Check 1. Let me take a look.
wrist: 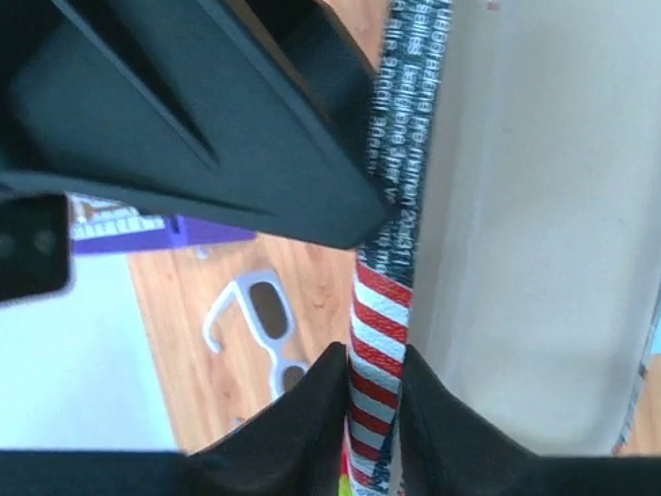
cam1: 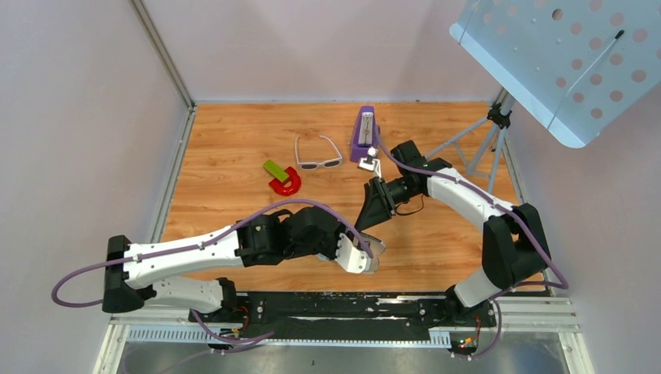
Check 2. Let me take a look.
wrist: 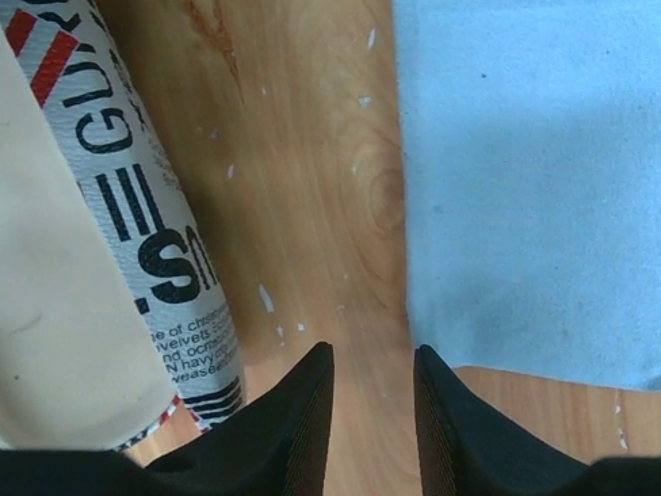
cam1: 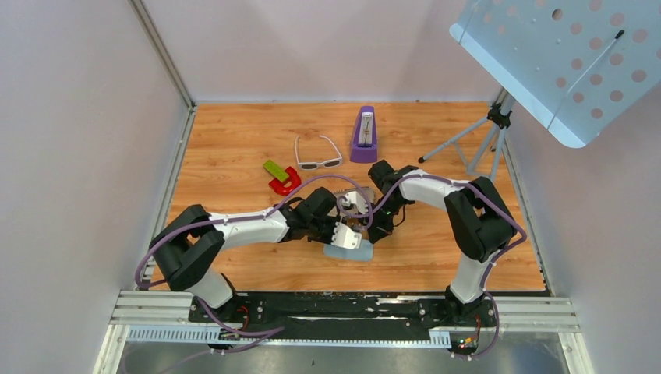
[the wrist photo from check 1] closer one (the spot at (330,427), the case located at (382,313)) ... the spot at (330,427)
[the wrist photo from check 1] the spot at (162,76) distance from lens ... 0.12m
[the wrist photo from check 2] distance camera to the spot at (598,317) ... 0.13m
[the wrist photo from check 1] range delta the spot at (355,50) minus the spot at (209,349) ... -0.45m
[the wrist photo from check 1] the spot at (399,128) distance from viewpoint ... 0.12m
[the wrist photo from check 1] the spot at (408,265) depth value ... 0.12m
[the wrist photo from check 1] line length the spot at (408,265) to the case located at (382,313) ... 0.01m
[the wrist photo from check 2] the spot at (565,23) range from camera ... 0.12m
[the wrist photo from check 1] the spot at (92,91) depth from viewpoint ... 0.12m
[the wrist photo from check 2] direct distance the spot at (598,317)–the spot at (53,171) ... 0.16m
